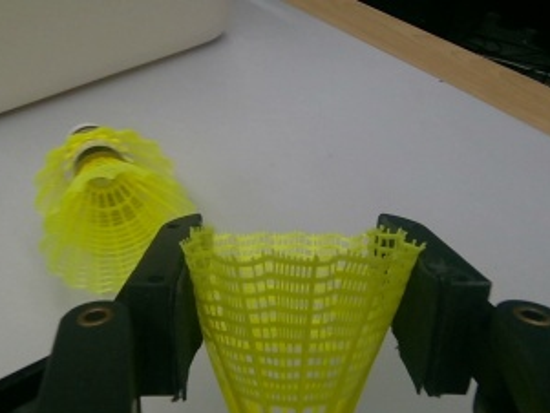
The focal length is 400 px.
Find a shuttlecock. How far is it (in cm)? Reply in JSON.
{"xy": [110, 194], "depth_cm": 20.3}
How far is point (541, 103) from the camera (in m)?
0.316
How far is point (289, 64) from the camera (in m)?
0.316
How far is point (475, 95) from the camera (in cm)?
31.9
